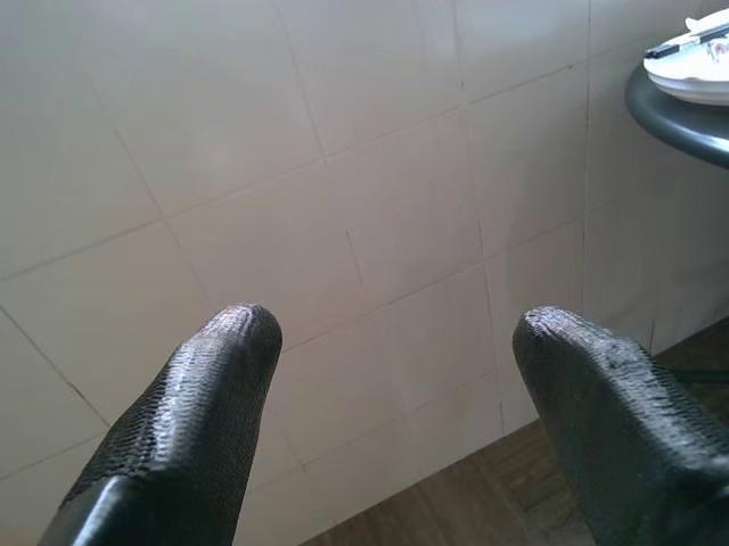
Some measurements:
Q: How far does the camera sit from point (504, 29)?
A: 547 millimeters.
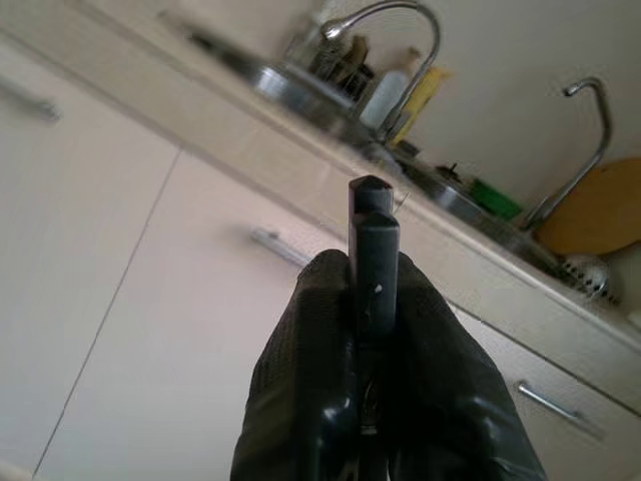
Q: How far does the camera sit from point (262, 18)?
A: 913 millimeters.
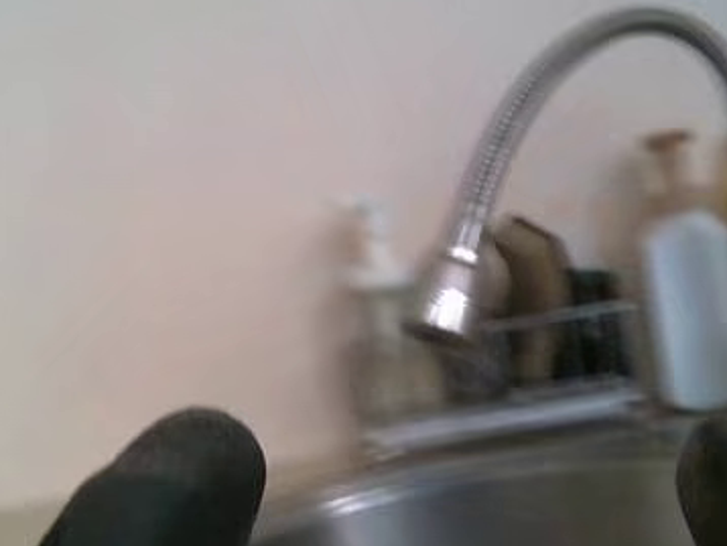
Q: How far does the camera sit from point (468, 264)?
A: 379 millimeters.
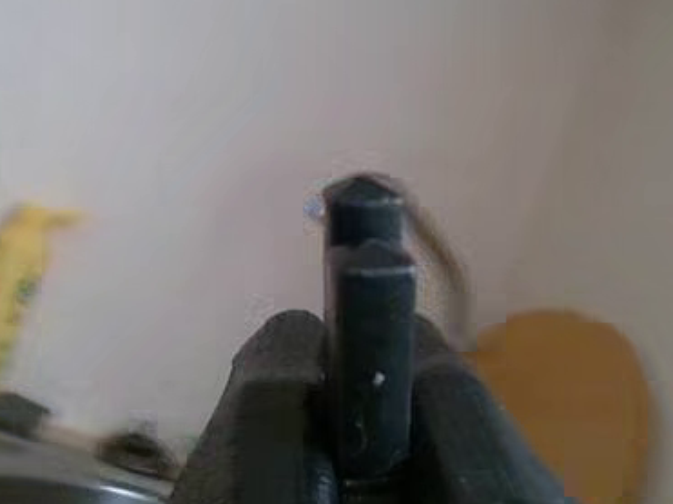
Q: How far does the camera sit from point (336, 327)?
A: 64 millimeters.
